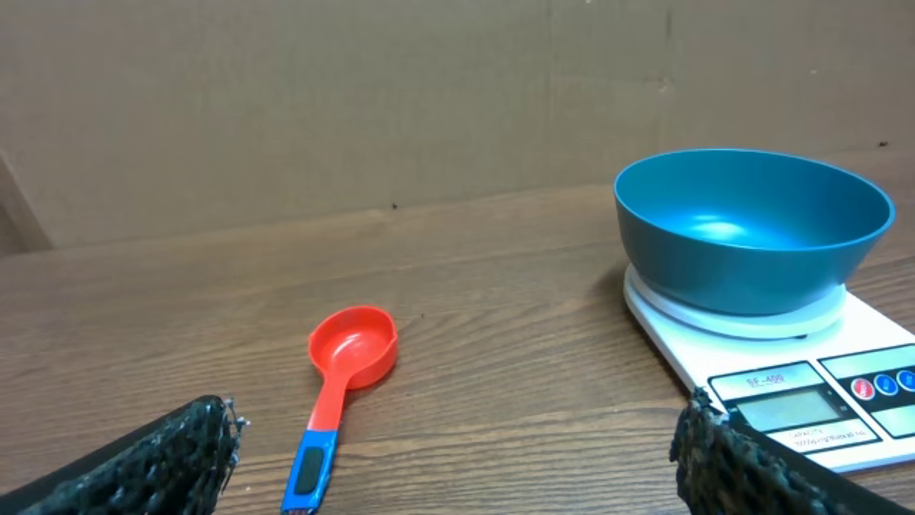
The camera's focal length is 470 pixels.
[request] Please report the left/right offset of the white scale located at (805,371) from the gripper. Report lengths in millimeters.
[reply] Right 213 mm.
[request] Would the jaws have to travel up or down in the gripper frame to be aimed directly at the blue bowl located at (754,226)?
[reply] Down.
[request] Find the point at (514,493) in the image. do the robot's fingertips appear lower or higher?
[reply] Higher.
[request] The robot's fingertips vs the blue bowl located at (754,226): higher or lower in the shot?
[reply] Lower.
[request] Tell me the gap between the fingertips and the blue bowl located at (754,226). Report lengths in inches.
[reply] About 15.1 in.
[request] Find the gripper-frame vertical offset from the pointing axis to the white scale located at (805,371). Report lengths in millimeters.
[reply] Down 114 mm.
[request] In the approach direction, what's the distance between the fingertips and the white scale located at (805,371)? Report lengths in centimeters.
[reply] About 15.3 cm.
